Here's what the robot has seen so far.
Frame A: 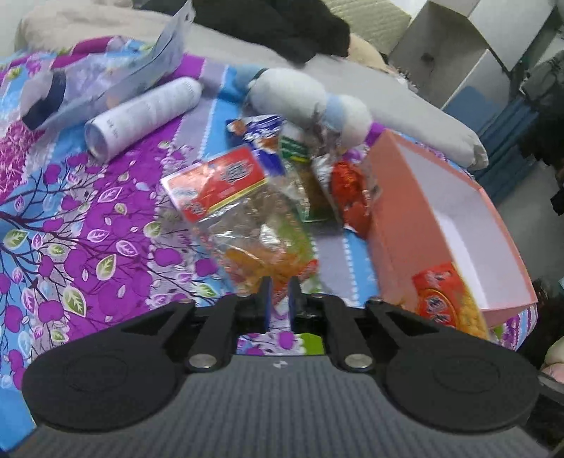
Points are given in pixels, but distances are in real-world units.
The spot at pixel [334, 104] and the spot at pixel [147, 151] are 315 millimetres apart.
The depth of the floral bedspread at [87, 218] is 212 millimetres.
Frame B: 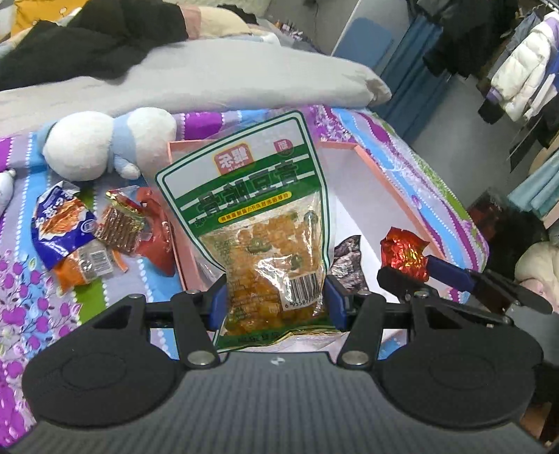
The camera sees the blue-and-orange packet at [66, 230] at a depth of 252 millimetres.
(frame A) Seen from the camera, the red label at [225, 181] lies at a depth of 262 millimetres.
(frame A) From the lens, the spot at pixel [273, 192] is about 289 millimetres away.
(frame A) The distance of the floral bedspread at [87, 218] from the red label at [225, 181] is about 150 millimetres.
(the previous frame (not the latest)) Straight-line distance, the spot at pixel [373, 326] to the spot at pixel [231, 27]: 719 millimetres.
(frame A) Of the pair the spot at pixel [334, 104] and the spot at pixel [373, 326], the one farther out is the spot at pixel [334, 104].
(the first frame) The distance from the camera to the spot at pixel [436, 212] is 542 millimetres.
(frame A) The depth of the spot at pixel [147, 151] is 307 millimetres.
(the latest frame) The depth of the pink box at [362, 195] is 471 millimetres.
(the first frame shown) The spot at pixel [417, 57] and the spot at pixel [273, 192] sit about 2273 millimetres from each other.
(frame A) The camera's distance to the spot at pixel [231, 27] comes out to 536 millimetres.
